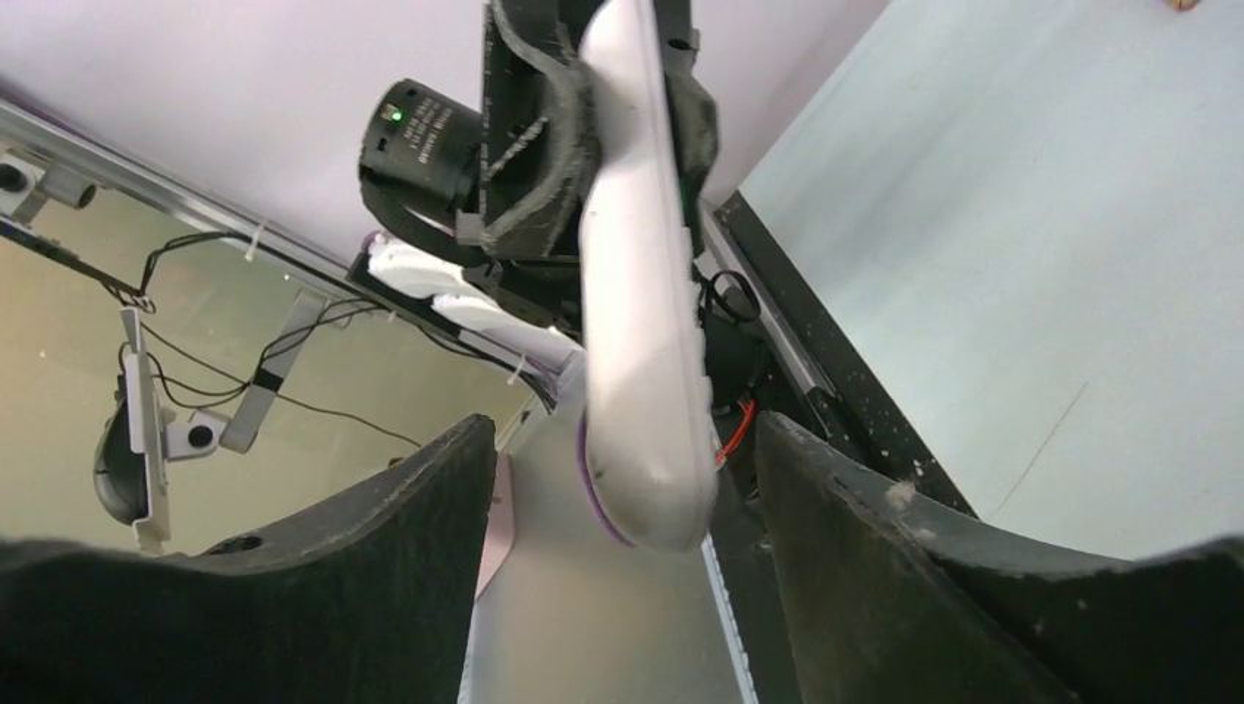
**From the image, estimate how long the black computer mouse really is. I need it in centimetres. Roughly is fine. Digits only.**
10

